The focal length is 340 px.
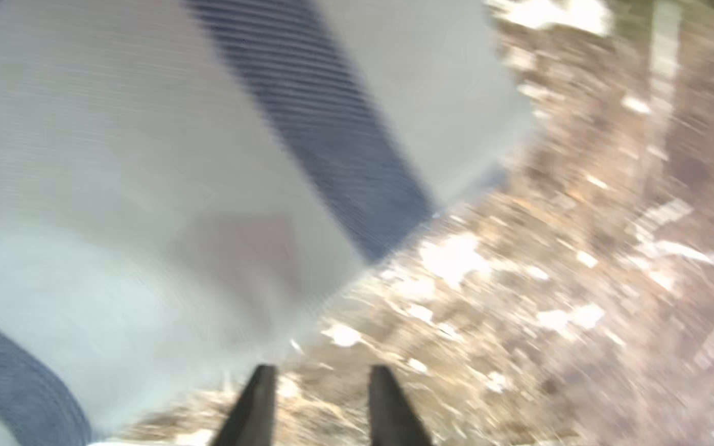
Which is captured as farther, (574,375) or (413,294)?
(574,375)

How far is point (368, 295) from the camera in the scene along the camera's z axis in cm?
18.1

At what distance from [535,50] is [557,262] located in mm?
118

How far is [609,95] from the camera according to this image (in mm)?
175

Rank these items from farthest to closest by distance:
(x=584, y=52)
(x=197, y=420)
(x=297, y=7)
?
1. (x=197, y=420)
2. (x=584, y=52)
3. (x=297, y=7)

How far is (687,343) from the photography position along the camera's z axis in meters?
0.30

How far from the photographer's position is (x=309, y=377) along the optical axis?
0.19m

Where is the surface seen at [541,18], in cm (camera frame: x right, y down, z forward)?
(7.8, -8.2, 14.6)

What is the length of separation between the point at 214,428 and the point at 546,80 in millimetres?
232

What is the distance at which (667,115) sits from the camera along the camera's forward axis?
0.19m

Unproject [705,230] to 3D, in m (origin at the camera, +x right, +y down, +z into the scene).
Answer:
(0.224, 0.003, 0.247)

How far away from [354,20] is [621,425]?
0.38 metres

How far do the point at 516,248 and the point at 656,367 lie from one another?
0.658ft

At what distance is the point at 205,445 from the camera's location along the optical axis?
0.621 feet

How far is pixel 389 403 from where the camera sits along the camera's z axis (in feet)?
0.29

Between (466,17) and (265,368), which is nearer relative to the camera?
(265,368)

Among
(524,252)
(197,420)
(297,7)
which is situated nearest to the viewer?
(297,7)

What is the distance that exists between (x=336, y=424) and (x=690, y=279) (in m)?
0.26

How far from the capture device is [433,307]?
200 mm

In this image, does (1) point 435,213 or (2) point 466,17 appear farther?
(1) point 435,213

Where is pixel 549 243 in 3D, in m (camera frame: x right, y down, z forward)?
(0.108, 0.010, 0.207)

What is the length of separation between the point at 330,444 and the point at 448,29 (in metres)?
0.22

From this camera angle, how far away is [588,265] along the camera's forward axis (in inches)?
8.92
